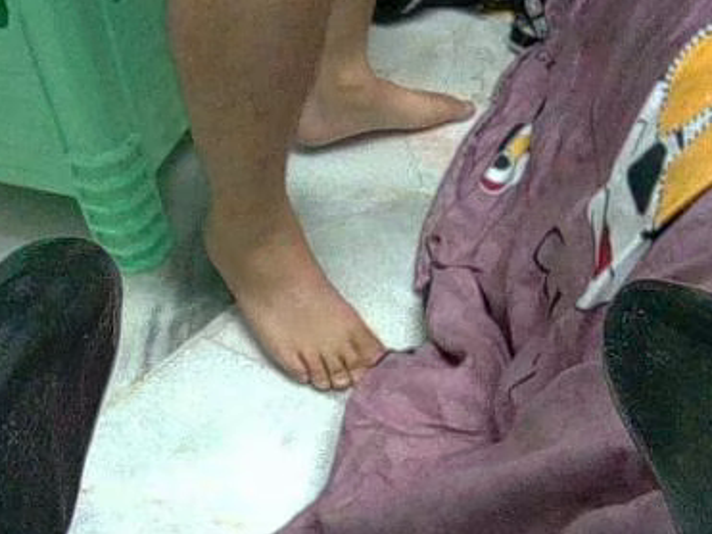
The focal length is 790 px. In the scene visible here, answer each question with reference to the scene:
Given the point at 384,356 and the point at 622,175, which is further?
the point at 384,356

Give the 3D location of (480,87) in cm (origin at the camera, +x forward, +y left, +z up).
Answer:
(108.2, -17.2, 24.9)

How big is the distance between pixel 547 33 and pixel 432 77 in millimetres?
180

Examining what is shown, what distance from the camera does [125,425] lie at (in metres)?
0.723

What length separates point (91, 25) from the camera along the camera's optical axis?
0.670 metres

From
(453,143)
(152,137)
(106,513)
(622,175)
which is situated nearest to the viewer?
(622,175)

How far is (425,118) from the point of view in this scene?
991mm

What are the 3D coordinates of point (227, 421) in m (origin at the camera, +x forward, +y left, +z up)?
(0.727, 0.121, -0.144)

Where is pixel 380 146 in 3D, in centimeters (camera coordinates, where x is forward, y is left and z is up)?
(99.3, -3.1, 15.3)

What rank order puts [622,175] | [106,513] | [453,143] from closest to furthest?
[622,175] < [106,513] < [453,143]

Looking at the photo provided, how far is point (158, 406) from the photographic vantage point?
73.8 centimetres

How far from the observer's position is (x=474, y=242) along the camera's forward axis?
82.6 centimetres

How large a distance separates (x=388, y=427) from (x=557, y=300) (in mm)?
169

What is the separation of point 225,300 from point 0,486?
770 millimetres

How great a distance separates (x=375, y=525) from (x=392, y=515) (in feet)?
0.097

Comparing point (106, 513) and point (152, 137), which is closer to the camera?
point (106, 513)

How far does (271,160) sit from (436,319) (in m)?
0.226

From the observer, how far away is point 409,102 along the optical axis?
973 millimetres

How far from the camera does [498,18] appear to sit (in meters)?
1.209

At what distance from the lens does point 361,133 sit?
1.007 metres

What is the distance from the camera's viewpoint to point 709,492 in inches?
3.29

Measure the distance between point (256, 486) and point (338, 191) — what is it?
385 mm

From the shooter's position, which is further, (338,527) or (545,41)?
(545,41)
